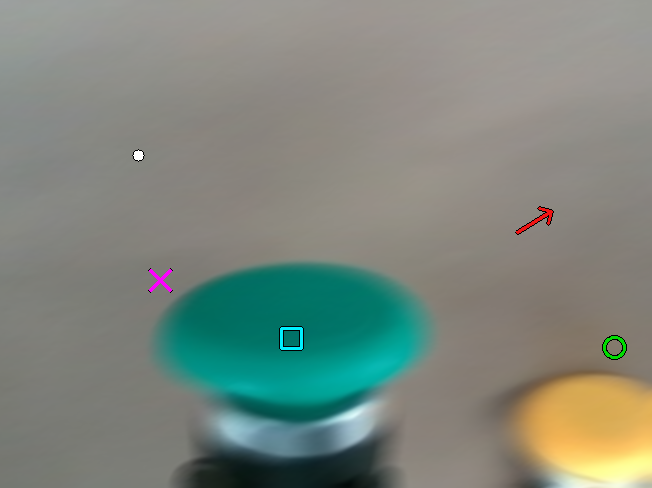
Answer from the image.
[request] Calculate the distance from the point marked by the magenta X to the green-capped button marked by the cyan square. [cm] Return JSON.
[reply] {"answer_cm": 10.9}
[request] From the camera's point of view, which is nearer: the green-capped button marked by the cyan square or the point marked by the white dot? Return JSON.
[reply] {"answer": "green-capped button marked by the cyan square"}
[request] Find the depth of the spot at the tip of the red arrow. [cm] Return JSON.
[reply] {"answer_cm": 20.9}
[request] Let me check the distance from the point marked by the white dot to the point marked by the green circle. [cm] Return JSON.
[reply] {"answer_cm": 13.5}
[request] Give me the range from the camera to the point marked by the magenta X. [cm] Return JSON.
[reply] {"answer_cm": 21.9}
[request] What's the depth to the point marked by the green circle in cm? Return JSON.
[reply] {"answer_cm": 22.4}
